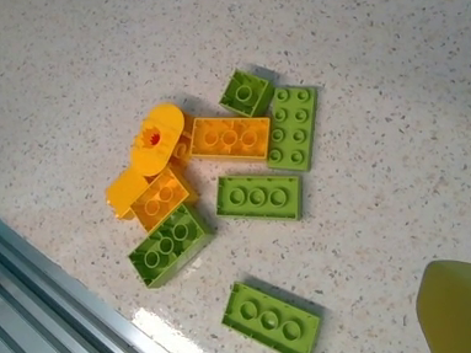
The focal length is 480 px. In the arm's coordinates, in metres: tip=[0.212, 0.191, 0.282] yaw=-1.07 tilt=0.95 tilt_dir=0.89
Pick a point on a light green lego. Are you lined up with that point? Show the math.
Light green lego: at (182, 234)
Where the gripper would land if lowered straight down: (372, 297)
Gap right in the image ~ -0.133 m
Gap up in the image ~ 0.049 m
Image right, in the arm's axes = (cos(yaw), sin(yaw)) = (cos(-1.07), sin(-1.07)) = (0.480, -0.877)
Image up, in the arm's axes = (-sin(yaw), cos(yaw)) = (0.877, 0.480)
Move = gap right * image right + gap up * image up = -0.133 * (0.480, -0.877) + 0.049 * (0.877, 0.480) = (-0.021, 0.140) m
New position = tip + move = (0.212, 0.191) + (-0.021, 0.140) = (0.191, 0.331) m
Length of the move = sqrt((-0.021)**2 + 0.140**2) = 0.142 m
Lined up (within 0.02 m)? 0.142 >= 0.02, so no
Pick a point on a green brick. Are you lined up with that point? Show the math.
Green brick: at (263, 317)
Where the gripper would land if lowered straight down: (372, 297)
Gap right in the image ~ -0.073 m
Gap up in the image ~ -0.013 m
Image right, in the arm's axes = (cos(yaw), sin(yaw)) = (cos(-1.07), sin(-1.07)) = (0.480, -0.877)
Image up, in the arm's axes = (-sin(yaw), cos(yaw)) = (0.877, 0.480)
Move = gap right * image right + gap up * image up = -0.073 * (0.480, -0.877) + (-0.013) * (0.877, 0.480) = (-0.046, 0.058) m
New position = tip + move = (0.212, 0.191) + (-0.046, 0.058) = (0.166, 0.249) m
Length of the move = sqrt((-0.046)**2 + 0.058**2) = 0.074 m
Lined up (within 0.02 m)? 0.074 >= 0.02, so no
